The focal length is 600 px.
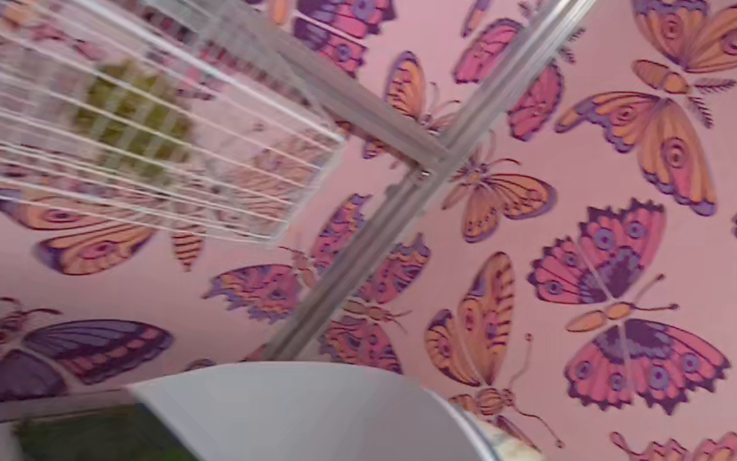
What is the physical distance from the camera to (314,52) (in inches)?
22.27

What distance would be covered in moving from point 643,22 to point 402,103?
0.30 m

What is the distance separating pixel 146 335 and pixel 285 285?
18.7 cm

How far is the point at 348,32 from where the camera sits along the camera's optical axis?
577mm

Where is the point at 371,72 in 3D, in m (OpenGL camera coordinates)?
(0.005, 0.148, -0.631)

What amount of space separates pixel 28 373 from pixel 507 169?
56.8 cm

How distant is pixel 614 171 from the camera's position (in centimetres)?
69.7

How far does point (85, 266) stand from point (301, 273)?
29.5 centimetres

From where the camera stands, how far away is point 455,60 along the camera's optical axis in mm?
700

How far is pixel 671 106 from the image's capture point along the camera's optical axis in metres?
0.68

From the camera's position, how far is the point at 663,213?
2.169ft

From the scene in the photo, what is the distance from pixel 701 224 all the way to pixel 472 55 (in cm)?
31.7

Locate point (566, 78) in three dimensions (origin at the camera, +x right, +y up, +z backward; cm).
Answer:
(24.8, 17.4, -74.4)

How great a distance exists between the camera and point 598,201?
70.1 cm

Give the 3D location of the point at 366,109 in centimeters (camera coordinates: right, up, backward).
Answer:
(0.1, 10.8, -59.9)

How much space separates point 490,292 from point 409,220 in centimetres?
14.6

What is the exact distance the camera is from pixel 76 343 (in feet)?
2.03

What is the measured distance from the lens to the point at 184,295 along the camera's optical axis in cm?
67.8
